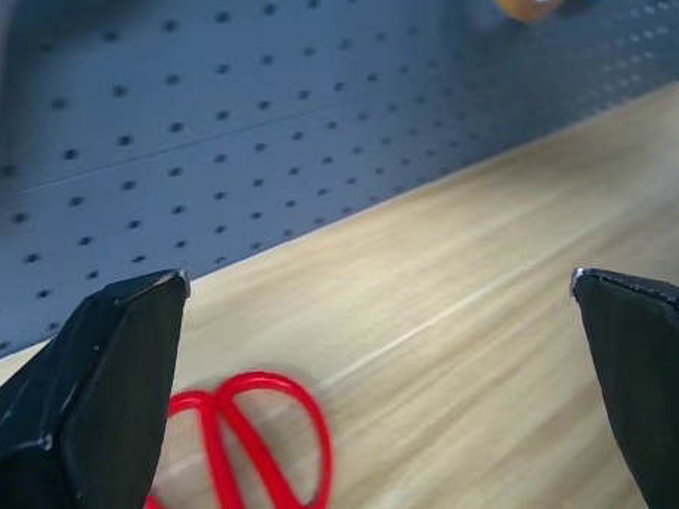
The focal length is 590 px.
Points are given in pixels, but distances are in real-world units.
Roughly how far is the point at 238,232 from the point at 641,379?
0.899ft

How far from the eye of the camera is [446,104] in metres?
0.386

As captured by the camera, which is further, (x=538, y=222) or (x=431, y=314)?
(x=538, y=222)

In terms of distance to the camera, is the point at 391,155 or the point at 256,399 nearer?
the point at 256,399

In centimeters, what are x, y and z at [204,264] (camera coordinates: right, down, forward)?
(-7.9, 0.6, 33.7)

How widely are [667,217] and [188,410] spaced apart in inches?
15.08

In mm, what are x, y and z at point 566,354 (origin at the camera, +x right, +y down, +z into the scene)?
(130, 58, 336)

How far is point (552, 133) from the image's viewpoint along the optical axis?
51.4 cm

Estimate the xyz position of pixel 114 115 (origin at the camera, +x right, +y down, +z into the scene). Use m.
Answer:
(-0.095, -0.058, 0.242)

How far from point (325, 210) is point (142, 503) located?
0.994ft

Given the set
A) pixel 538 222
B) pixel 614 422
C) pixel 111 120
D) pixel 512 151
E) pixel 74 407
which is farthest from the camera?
pixel 512 151

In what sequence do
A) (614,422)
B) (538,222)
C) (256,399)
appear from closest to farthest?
(614,422) → (256,399) → (538,222)

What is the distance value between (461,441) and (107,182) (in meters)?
0.208

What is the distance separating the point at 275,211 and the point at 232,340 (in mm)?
82

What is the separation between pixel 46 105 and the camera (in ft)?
0.719

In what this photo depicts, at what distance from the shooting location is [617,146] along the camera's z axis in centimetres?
51.6

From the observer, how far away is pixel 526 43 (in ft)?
1.306

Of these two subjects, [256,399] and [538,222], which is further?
[538,222]

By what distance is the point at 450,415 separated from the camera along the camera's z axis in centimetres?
29.7

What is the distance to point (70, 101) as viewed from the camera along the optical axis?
0.737 feet

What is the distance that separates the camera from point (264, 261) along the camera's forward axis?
35.6cm

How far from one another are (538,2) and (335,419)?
10.20 inches

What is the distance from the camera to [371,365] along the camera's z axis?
0.312m
